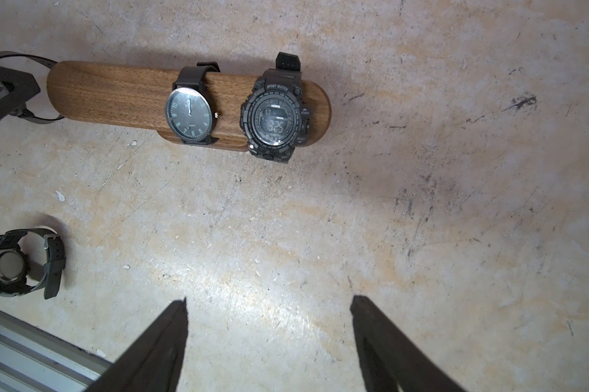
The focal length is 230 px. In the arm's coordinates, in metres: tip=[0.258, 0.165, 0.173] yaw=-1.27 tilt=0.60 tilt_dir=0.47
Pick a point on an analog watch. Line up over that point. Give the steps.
Analog watch: pixel (189, 116)
Where the gripper would land: (284, 255)
Error right in the picture ≈ -0.073 m
Error up in the picture ≈ 0.116 m
Picture right, in the arm's axes = (cos(yaw), sin(yaw)) = (cos(-1.27), sin(-1.27)) = (0.296, -0.955)
Picture up, in the arm's axes = (-sin(yaw), cos(yaw)) = (0.955, 0.296)
Move = error right × picture right + error up × picture up = -0.073 × (0.296, -0.955) + 0.116 × (0.955, 0.296) = (0.089, 0.104) m
Goal = tip + move = (0.258, 0.165) + (0.089, 0.104) = (0.347, 0.269) m
Distance to move = √(0.089² + 0.104²) = 0.137 m
Lined up already (within 0.02 m)? 0.137 ≥ 0.02, so no
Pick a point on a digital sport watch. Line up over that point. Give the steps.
Digital sport watch: pixel (274, 121)
Where the gripper would land: (284, 255)
Error right in the picture ≈ -0.003 m
Error up in the picture ≈ 0.106 m
Picture right, in the arm's axes = (cos(yaw), sin(yaw)) = (cos(-1.27), sin(-1.27)) = (0.296, -0.955)
Picture up, in the arm's axes = (-sin(yaw), cos(yaw)) = (0.955, 0.296)
Move = error right × picture right + error up × picture up = -0.003 × (0.296, -0.955) + 0.106 × (0.955, 0.296) = (0.100, 0.034) m
Goal = tip + move = (0.258, 0.165) + (0.100, 0.034) = (0.358, 0.199) m
Distance to move = √(0.100² + 0.034²) = 0.106 m
Lined up already (within 0.02 m)? 0.106 ≥ 0.02, so no
